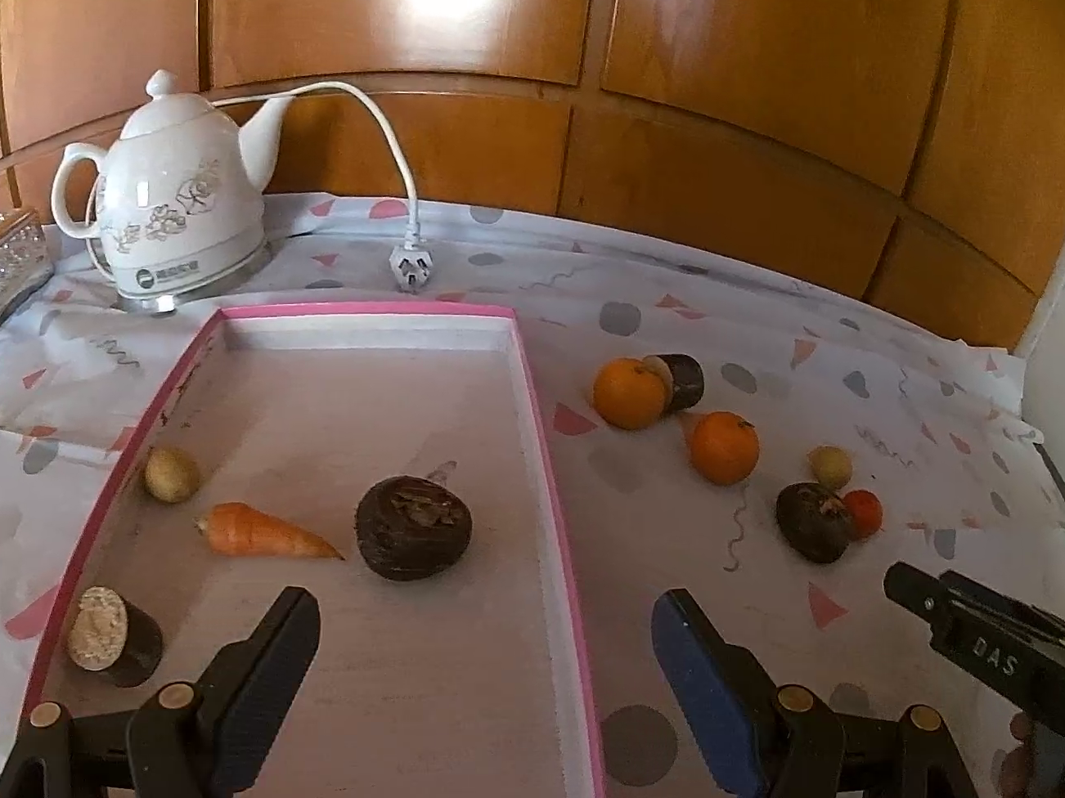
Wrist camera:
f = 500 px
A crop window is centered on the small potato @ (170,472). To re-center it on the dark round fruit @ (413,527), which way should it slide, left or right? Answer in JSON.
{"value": "right"}
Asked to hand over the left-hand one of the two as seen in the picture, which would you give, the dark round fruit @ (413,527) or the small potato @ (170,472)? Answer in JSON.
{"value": "the small potato"}
